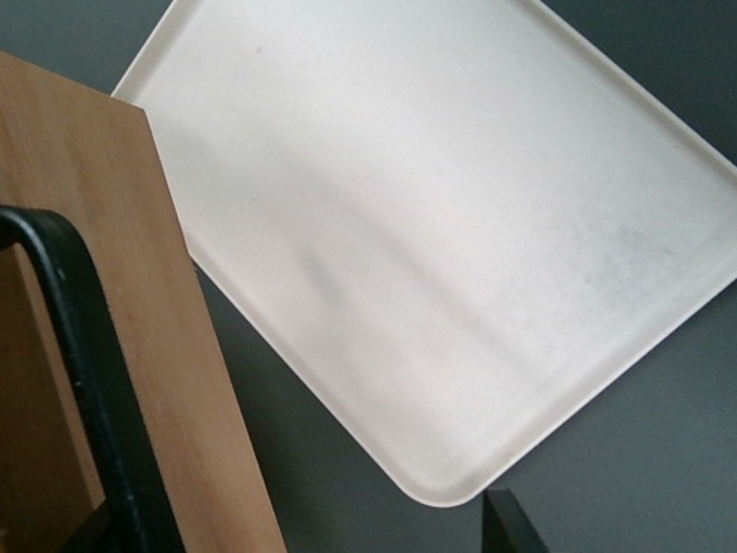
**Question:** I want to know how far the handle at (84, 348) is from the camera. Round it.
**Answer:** I'd estimate 0.11 m.

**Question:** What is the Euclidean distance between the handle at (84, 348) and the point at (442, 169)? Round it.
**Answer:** 0.28 m

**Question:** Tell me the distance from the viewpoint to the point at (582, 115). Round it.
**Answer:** Close to 0.34 m.

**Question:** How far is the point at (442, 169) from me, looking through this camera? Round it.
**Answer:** I'd estimate 0.36 m.

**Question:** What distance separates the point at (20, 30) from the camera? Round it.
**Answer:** The camera is 0.46 m from the point at (20, 30).

